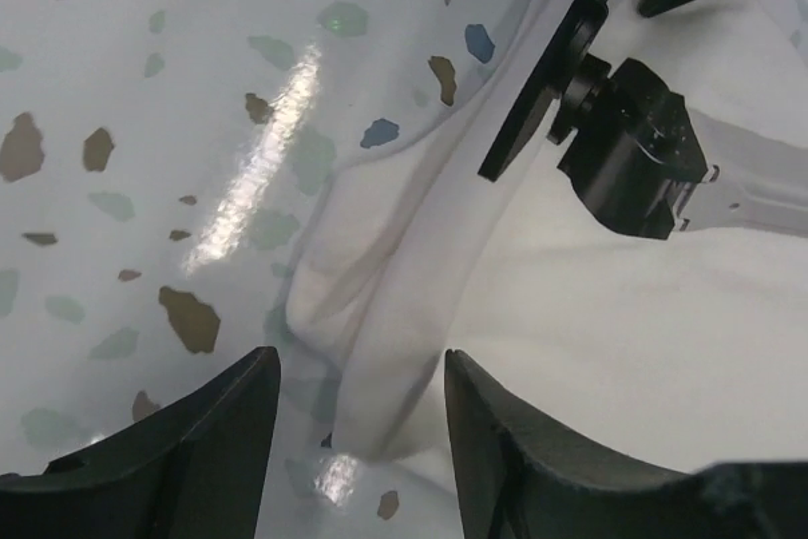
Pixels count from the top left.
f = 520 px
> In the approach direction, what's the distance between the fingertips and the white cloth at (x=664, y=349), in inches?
Approx. 0.9 inches.
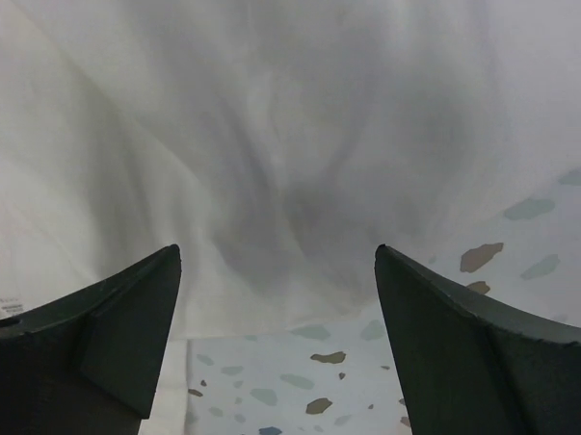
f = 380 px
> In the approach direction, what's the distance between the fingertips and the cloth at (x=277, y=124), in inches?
Approx. 1.4 inches.
